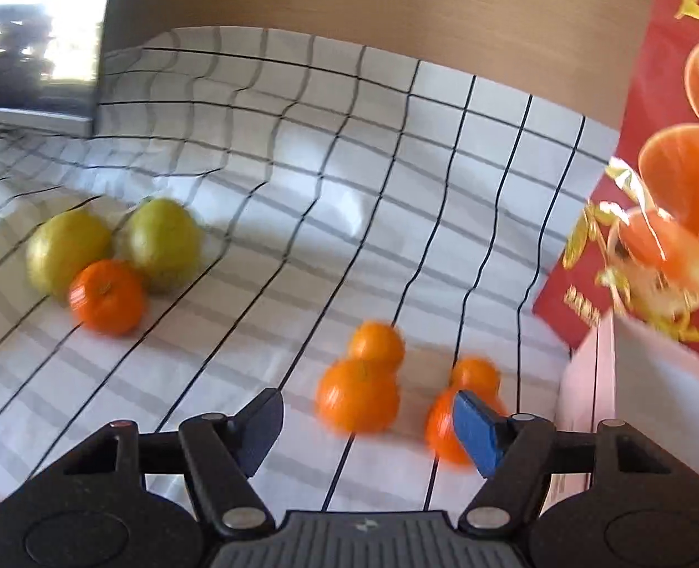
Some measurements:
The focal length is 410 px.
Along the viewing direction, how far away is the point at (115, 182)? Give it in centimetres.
33
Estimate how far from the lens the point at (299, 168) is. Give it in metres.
0.31
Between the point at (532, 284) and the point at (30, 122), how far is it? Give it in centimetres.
46
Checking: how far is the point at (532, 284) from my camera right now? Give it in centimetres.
32
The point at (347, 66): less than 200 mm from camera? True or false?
false
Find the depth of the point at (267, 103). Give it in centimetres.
32
